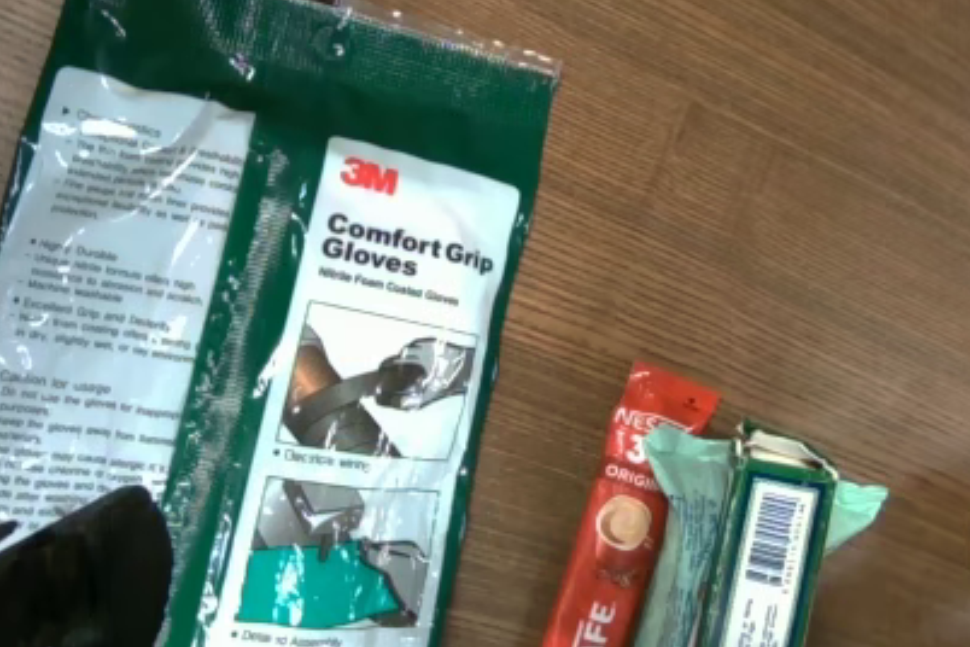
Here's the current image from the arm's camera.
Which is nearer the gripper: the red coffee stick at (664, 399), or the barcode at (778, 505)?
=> the barcode
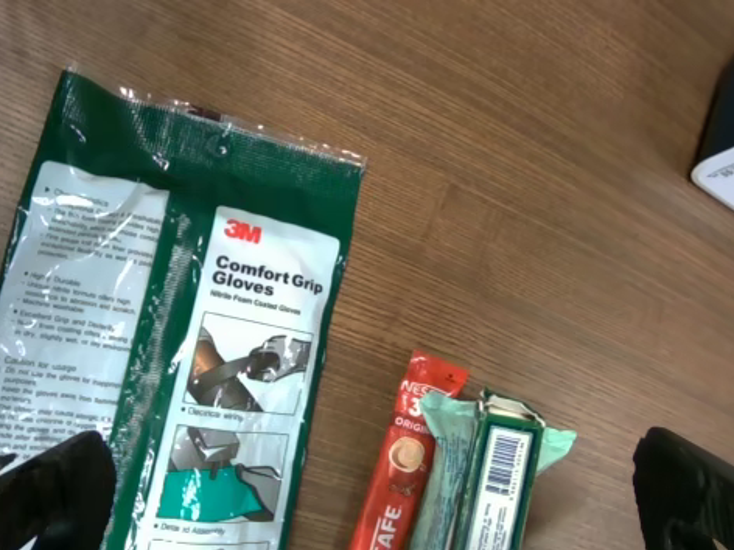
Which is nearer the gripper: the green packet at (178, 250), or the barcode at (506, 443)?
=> the barcode
